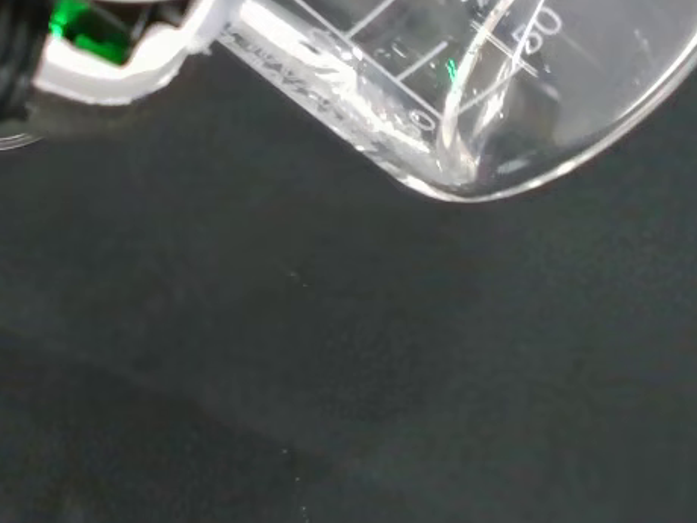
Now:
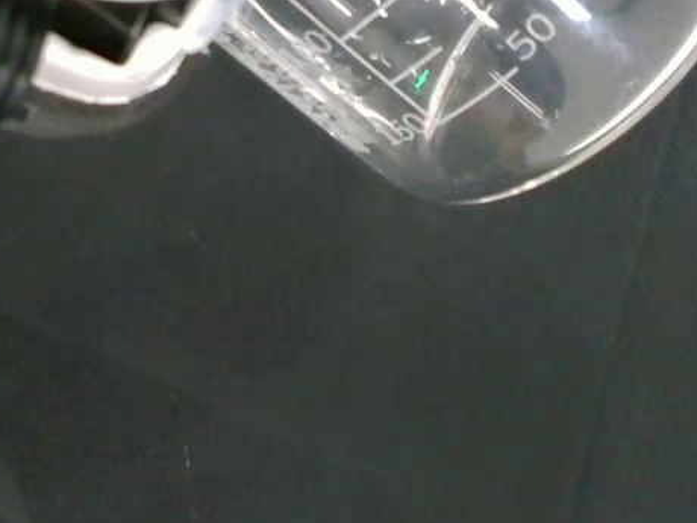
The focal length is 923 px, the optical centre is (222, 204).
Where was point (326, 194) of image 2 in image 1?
[438, 223]
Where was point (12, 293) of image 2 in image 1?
[102, 345]
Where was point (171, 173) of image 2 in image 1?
[263, 211]
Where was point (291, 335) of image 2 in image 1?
[414, 379]
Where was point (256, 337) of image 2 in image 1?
[374, 382]
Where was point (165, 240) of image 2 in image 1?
[262, 281]
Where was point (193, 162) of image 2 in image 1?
[285, 199]
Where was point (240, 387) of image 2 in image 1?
[360, 439]
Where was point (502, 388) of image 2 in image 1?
[677, 432]
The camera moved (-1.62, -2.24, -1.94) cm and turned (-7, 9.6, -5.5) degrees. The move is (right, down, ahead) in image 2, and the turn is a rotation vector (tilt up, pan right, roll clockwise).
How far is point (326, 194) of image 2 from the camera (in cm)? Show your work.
Same point in image 1: (438, 223)
Lens distortion: small
Corrected for the turn = (438, 223) rotated by (7, -9.6, 5.5) degrees = (283, 124)
Parallax in y = 124 - 194 = -70 px
Pixels from centre = 124 - 204 = -80 px
Depth = (focal length * move down - pixels from centre * move ahead) / parallax = (923 * (-2.24) - (-80) * (-1.94)) / (-70) = (-2067.52 - 155.2) / (-70) = -2222.72 / (-70) = 31.8 cm
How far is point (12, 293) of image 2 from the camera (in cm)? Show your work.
Same point in image 1: (102, 345)
Lens distortion: small
Corrected for the turn = (102, 345) rotated by (7, -9.6, 5.5) degrees = (-66, 214)
Parallax in y = 214 - 293 = -79 px
Pixels from centre = 214 - 204 = 10 px
Depth = (focal length * move down - pixels from centre * move ahead) / parallax = (923 * (-2.24) - 10 * (-1.94)) / (-79) = (-2067.52 - (-19.4)) / (-79) = -2048.12 / (-79) = 25.9 cm
